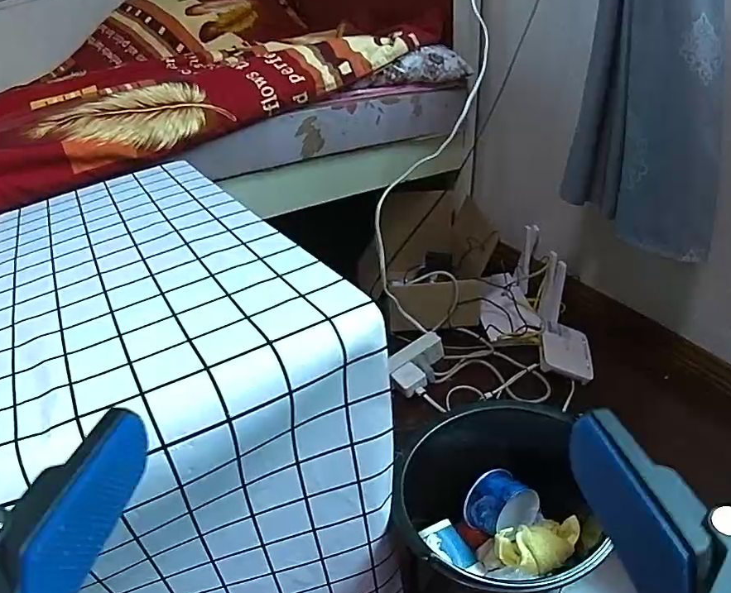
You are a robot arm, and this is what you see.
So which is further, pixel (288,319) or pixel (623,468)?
pixel (288,319)
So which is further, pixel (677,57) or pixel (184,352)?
pixel (677,57)
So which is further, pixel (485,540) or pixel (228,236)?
pixel (485,540)
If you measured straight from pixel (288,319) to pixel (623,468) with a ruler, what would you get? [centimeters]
29.3 centimetres
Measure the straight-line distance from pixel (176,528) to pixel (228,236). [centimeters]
27.6 centimetres
